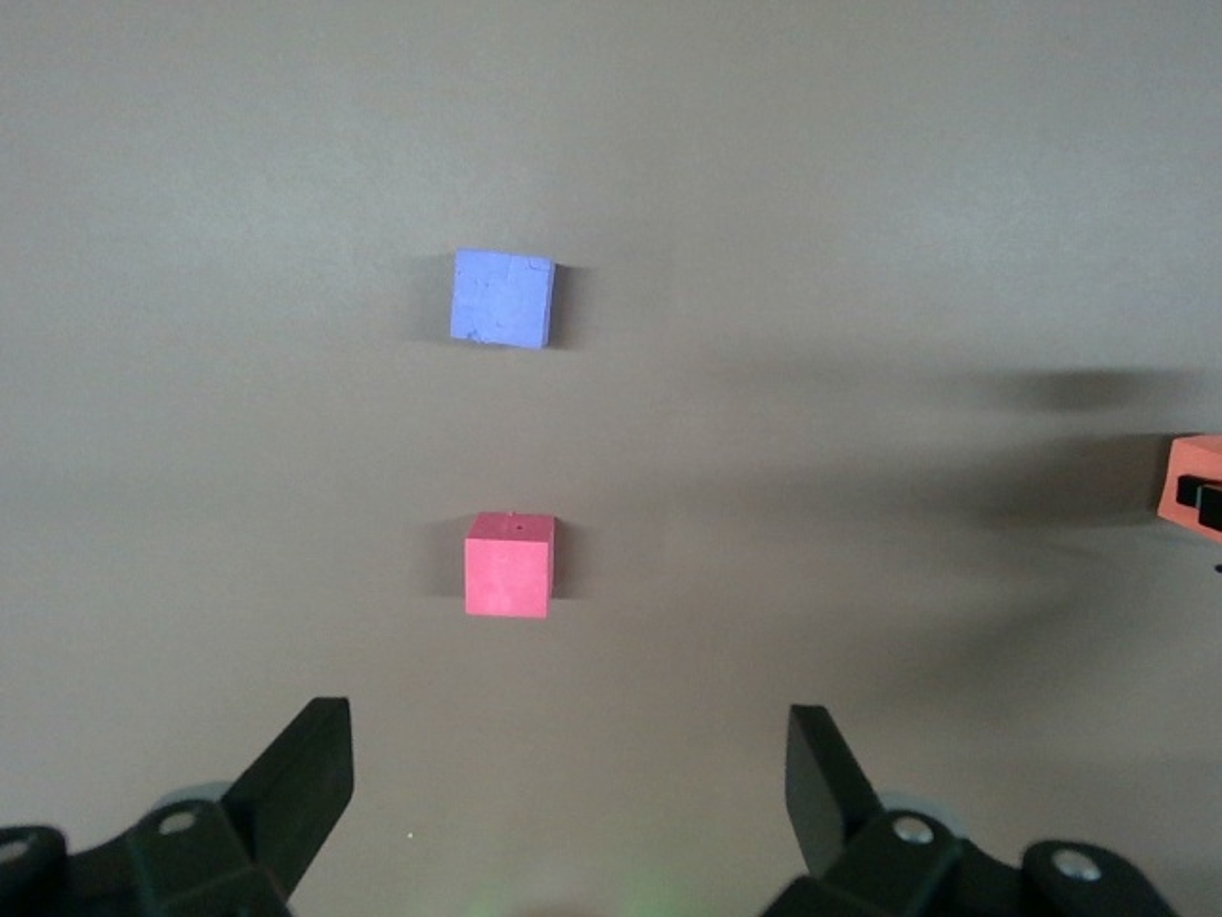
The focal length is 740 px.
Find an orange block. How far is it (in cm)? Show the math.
Location: (1190, 505)
Endpoints: (1189, 438), (1189, 528)
Apparent size = 528 - 438 = 90 px
Real size ≈ 6.7 cm
Distance from the camera = focal length * real size / apparent size = 740 * 6.7 / 90 = 55.1 cm
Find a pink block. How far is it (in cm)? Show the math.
Location: (510, 545)
Endpoints: (505, 616), (511, 513)
Apparent size = sqrt((511 - 505)^2 + (616 - 513)^2) = 103 px
Real size ≈ 7.9 cm
Distance from the camera = focal length * real size / apparent size = 740 * 7.9 / 103 = 56.8 cm
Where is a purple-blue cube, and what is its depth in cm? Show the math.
Location: (503, 291)
Endpoints: (455, 293), (548, 303)
Apparent size = sqrt((548 - 455)^2 + (303 - 293)^2) = 94 px
Real size ≈ 6.1 cm
Distance from the camera = focal length * real size / apparent size = 740 * 6.1 / 94 = 48.0 cm
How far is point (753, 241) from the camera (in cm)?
53.6
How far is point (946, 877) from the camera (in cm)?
9.7
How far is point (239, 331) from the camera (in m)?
0.544
